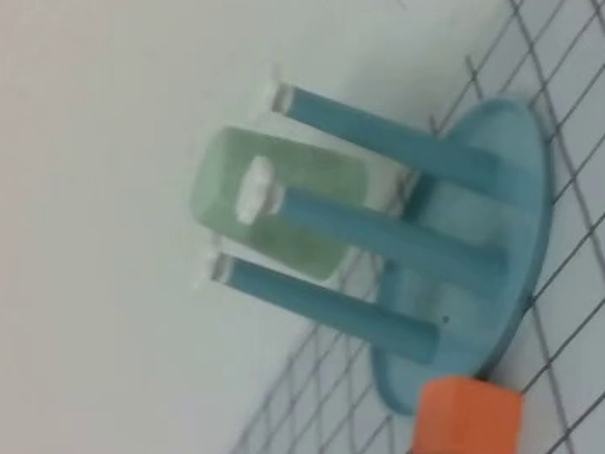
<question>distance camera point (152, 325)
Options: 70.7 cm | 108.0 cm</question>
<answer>70.7 cm</answer>
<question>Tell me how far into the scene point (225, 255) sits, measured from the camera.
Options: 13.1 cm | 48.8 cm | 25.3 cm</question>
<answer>48.8 cm</answer>
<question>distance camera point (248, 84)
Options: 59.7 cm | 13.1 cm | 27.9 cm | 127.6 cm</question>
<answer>59.7 cm</answer>
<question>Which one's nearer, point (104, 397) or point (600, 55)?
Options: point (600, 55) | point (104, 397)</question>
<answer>point (600, 55)</answer>
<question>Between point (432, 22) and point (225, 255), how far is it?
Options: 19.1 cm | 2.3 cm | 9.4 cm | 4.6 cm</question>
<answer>19.1 cm</answer>
